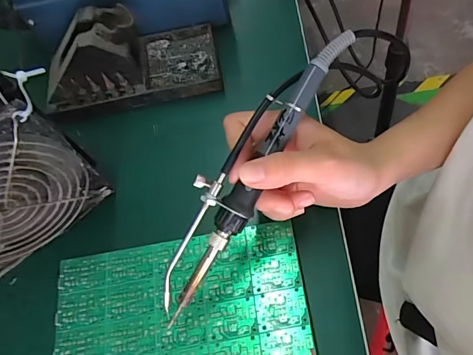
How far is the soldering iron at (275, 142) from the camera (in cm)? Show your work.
Edge pixels: (344, 31), (168, 328)
Actual span across the line of sight ≈ 21.4 cm
Span in the image = √((344 - 168)² + (328 - 31)²) = 345 px
Focal length ≈ 400 px
Distance = focal length × actual span / span in the image = 400 × 21.4 / 345 = 24.8 cm
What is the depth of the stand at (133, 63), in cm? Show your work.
Edge pixels: (48, 69), (213, 37)
Actual span across the line of sight ≈ 15.2 cm
Span in the image = √((213 - 48)² + (69 - 37)²) = 168 px
Distance = focal length × actual span / span in the image = 400 × 15.2 / 168 = 36.2 cm
